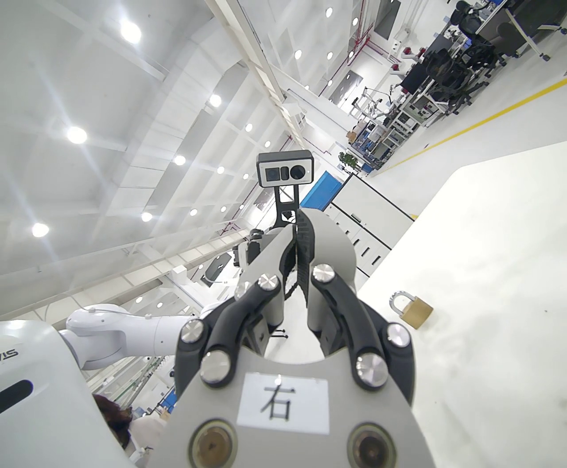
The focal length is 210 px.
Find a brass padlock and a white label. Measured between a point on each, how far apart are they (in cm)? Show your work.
Brass padlock: pixel (416, 312), depth ≈ 32.9 cm
White label: pixel (272, 402), depth ≈ 5.0 cm
Offset in the image plane ≈ 23.0 cm
Depth offset = 32.9 − 5.0 = 27.9 cm
Straight-line distance = √(offset in the image plane² + depth offset²) = √(23.0² + 27.9²) = 36.2 cm
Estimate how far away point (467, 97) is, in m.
3.305
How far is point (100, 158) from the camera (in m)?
2.805
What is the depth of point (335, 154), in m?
6.291
